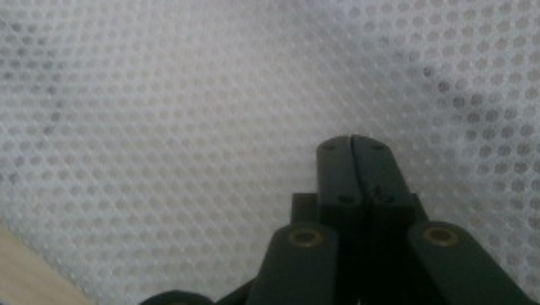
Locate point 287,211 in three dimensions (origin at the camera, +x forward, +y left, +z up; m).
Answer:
(0.126, -0.006, -0.018)

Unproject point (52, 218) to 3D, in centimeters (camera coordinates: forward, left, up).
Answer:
(12.9, 6.4, -2.0)

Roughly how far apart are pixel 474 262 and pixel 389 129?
6.6 centimetres

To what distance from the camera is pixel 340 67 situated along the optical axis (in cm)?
13.8

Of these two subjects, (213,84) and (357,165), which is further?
(213,84)

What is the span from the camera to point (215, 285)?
12.1cm

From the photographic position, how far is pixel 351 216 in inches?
3.13

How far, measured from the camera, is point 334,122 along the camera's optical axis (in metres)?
0.129

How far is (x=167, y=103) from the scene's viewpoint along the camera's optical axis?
13.9 cm

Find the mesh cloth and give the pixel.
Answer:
[290,29]

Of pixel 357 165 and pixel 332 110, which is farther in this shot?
pixel 332 110

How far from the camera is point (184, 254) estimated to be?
12.5 centimetres

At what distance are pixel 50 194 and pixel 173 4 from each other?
7.4cm

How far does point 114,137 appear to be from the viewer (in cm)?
13.7

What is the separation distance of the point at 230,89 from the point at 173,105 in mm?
20

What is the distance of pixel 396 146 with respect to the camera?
124 mm

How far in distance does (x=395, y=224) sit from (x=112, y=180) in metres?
0.088
